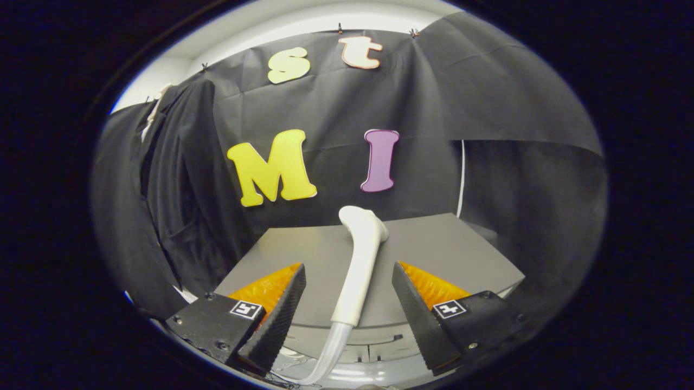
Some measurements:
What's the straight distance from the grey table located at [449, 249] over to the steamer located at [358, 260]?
approx. 20.0 centimeters
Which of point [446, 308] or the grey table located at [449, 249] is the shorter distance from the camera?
point [446, 308]
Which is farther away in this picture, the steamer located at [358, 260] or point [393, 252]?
point [393, 252]
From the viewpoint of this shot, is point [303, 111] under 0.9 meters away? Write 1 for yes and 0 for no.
1
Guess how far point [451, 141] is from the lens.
approx. 65.2 centimeters
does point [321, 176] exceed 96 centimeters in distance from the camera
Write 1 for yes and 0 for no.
0
